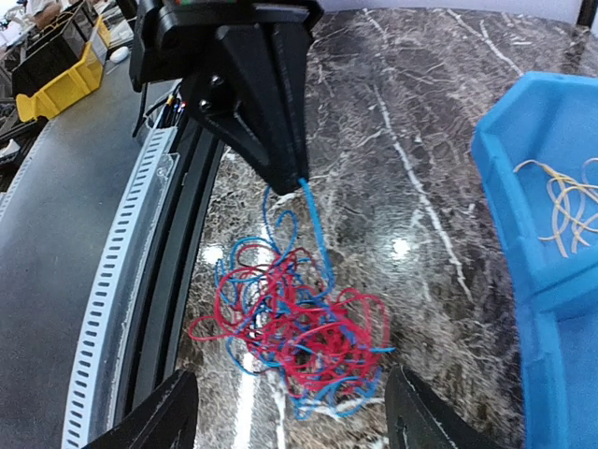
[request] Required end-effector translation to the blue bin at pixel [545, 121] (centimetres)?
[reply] Right: 21.7 centimetres, then up: 8.0 centimetres, then forward: 16.1 centimetres
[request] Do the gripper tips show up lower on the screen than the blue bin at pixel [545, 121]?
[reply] Yes
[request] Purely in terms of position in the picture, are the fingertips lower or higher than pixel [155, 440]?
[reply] Higher
